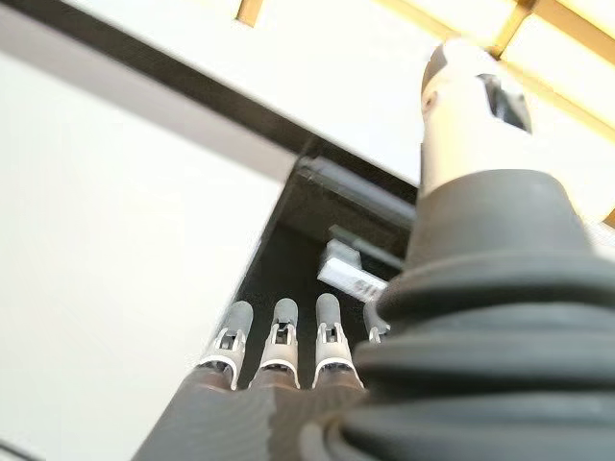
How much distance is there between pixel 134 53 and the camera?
0.263 meters

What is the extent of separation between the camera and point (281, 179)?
0.989 feet

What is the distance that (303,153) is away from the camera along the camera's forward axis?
0.290m

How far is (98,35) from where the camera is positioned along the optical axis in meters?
0.258

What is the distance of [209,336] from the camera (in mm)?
376

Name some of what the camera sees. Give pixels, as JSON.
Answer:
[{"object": "handle", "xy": [350, 274]}]
